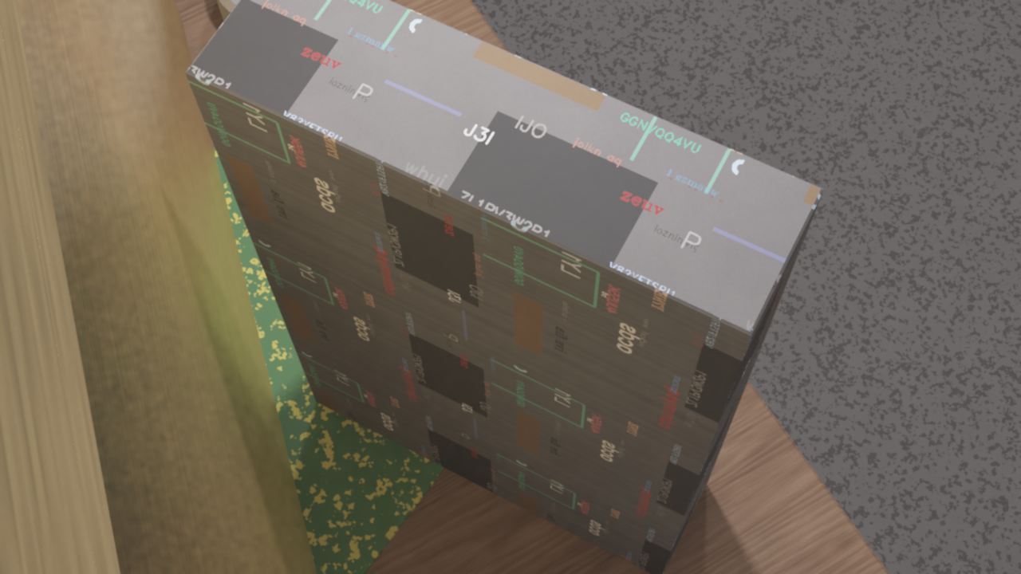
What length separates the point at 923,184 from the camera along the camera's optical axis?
1451mm

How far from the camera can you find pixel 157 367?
13.41 inches

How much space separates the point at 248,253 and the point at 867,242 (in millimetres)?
862

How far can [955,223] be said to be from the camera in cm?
143.1

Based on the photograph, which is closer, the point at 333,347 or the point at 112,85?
the point at 112,85

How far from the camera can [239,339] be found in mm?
591

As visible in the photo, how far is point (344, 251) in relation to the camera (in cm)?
49.1

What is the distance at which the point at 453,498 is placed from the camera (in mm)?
672

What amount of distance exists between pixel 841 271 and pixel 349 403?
0.86 m

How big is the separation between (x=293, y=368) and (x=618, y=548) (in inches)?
7.47

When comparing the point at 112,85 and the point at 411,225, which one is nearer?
the point at 112,85

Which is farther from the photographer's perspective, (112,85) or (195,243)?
(195,243)

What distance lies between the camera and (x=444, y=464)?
2.200ft

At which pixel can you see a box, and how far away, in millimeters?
[501,258], 428 millimeters

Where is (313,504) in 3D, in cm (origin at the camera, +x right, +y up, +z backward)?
(-9.6, -10.6, -67.0)

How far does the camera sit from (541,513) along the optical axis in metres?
0.66

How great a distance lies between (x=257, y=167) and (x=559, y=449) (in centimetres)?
17.9

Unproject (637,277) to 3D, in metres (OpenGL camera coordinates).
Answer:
(0.037, 0.003, -0.395)
